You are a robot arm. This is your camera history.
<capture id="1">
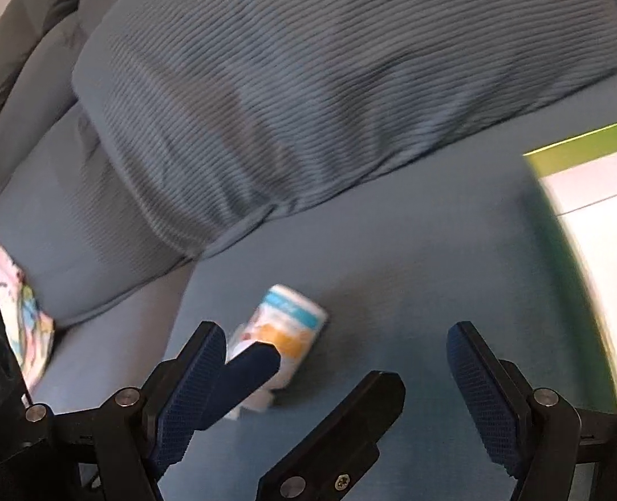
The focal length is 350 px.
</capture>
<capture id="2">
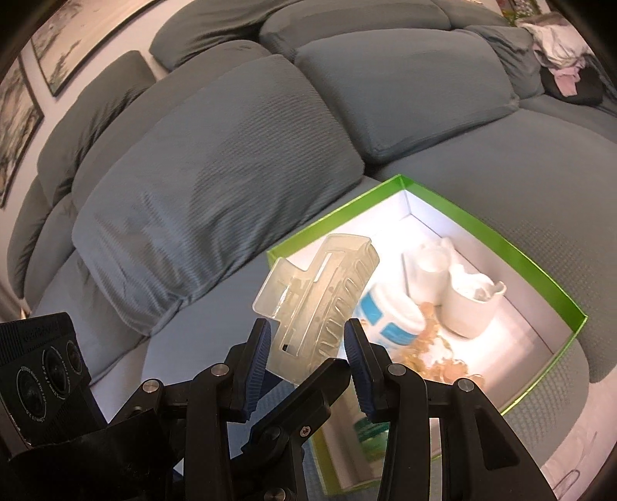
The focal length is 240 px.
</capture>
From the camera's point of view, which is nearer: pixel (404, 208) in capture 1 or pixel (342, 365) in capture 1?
pixel (342, 365) in capture 1
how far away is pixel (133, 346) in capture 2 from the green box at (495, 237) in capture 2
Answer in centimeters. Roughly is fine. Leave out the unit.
77
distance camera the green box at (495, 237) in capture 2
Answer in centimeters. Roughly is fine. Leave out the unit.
15
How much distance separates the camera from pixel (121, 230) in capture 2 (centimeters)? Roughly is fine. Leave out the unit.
38
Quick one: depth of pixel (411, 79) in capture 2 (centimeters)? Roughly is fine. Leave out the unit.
36
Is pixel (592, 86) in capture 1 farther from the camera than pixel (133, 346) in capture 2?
No.
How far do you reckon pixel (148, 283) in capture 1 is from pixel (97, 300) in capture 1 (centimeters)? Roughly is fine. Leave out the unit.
13
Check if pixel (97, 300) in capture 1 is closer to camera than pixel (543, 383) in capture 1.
No.
